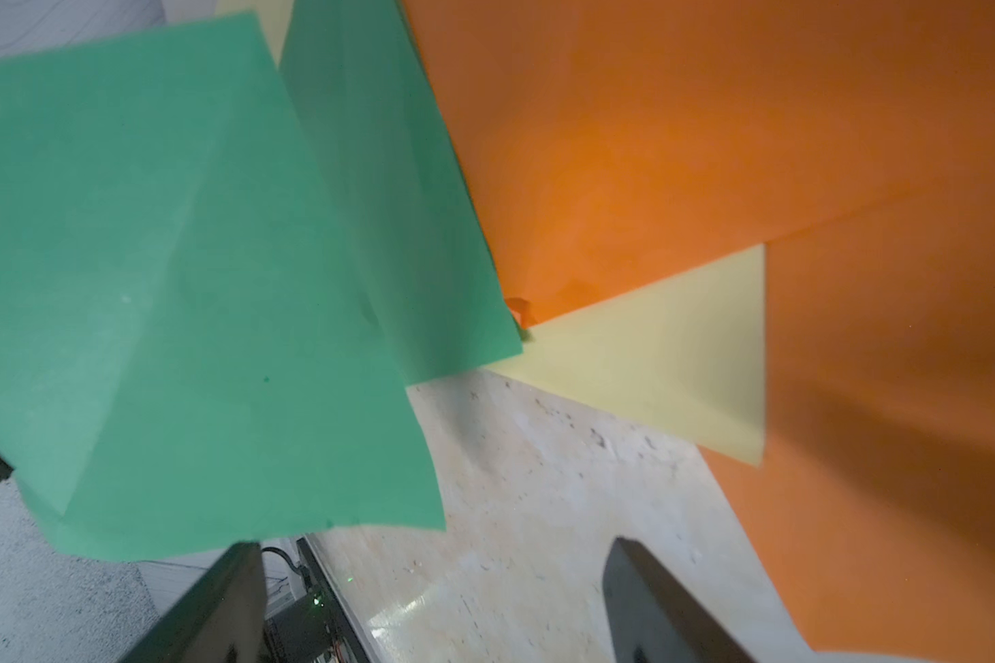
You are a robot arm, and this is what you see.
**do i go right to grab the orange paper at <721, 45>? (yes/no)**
yes

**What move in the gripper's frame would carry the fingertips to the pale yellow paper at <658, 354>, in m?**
right: 0.054 metres, up: 0.023 metres, forward: 0.032 metres

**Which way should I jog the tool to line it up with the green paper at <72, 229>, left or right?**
left

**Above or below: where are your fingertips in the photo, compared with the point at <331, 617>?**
above

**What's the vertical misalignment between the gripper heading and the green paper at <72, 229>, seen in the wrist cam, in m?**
up: 0.051 metres

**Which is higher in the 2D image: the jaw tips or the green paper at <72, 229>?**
the green paper at <72, 229>

